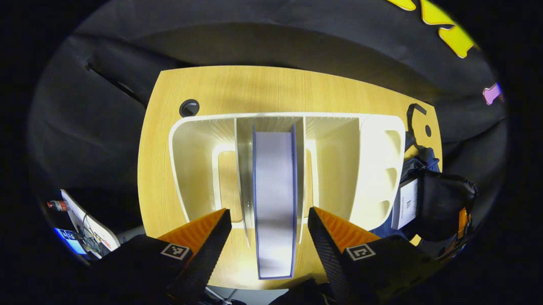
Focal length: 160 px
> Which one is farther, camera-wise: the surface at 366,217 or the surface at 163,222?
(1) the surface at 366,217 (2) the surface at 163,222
(2) the surface at 163,222
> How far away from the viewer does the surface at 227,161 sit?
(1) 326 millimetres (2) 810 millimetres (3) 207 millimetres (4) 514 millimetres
(1) 326 millimetres
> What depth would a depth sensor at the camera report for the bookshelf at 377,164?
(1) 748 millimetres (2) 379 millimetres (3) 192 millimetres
(3) 192 millimetres
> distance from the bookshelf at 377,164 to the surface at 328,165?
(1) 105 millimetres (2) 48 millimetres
(1) 105 millimetres
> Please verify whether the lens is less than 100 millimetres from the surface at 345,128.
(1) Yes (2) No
(2) No
